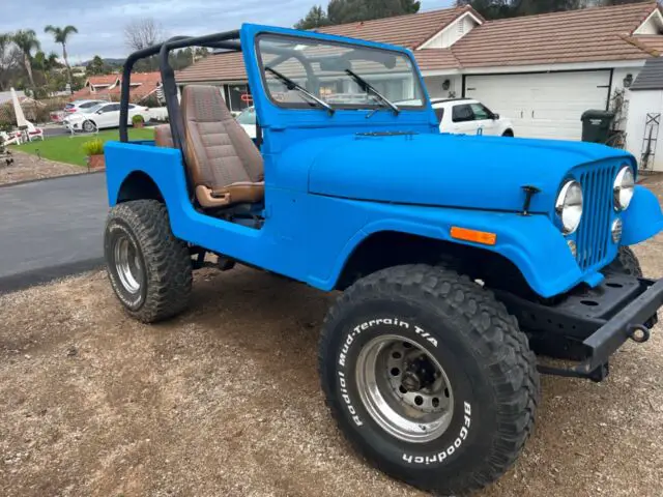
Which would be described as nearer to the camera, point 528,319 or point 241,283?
point 528,319

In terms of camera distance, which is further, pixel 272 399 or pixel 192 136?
pixel 192 136

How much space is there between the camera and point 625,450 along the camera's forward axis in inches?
100

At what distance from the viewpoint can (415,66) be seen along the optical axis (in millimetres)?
3904

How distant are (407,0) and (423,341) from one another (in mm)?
41801

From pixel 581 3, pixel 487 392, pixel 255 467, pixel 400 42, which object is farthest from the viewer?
pixel 581 3

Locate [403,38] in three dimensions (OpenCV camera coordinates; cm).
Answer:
(240, -700, 1784)

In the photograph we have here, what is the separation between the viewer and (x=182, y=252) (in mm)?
3869

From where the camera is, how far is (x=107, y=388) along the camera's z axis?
320 cm

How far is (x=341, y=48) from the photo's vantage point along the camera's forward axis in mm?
3420

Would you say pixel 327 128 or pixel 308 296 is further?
pixel 308 296

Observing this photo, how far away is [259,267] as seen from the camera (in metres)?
3.13

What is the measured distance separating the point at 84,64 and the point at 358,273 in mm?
86032

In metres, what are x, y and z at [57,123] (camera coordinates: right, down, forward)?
(-18.48, -8.42, 36.06)

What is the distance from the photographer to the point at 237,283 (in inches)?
196

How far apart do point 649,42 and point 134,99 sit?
33.1m

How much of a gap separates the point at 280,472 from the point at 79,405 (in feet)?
4.39

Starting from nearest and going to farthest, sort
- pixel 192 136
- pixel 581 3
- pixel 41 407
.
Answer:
pixel 41 407 < pixel 192 136 < pixel 581 3

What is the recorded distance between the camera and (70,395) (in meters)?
3.15

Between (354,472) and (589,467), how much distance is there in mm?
1076

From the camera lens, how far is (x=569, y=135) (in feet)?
46.0

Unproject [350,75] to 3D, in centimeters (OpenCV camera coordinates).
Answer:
(12, -110, 338)

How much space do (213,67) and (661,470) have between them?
19.9m
